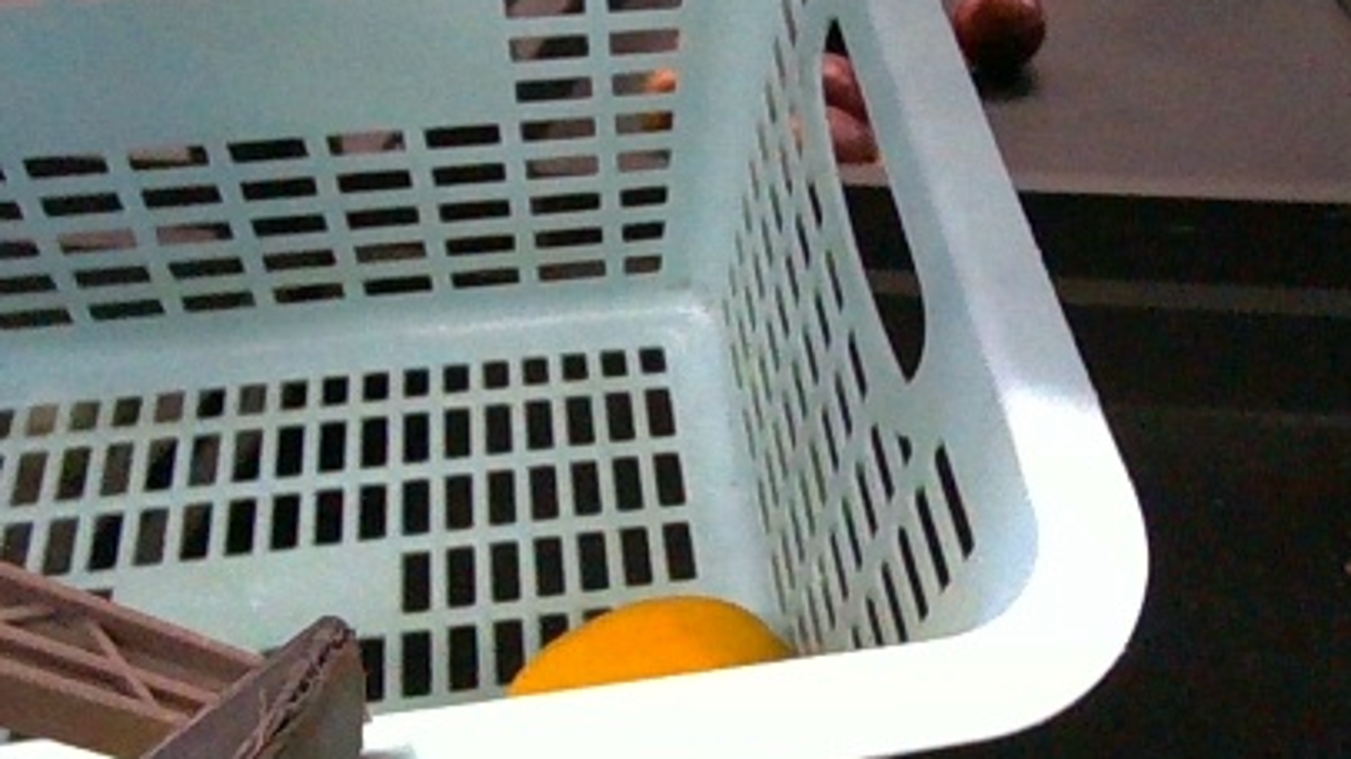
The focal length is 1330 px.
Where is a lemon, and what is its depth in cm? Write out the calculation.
Pixel: (657, 637)
Opposite edges: (539, 654), (763, 622)
Apparent size = sqrt((763 - 539)**2 + (654 - 622)**2) = 226 px
Physical size ~ 6.0 cm
Depth = focal length * physical size / apparent size = 1330 * 6.0 / 226 = 35.3 cm
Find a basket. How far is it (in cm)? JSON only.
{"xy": [287, 204], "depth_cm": 43.5}
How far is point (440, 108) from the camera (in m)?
0.421
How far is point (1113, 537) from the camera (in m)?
0.205
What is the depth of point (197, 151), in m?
0.426
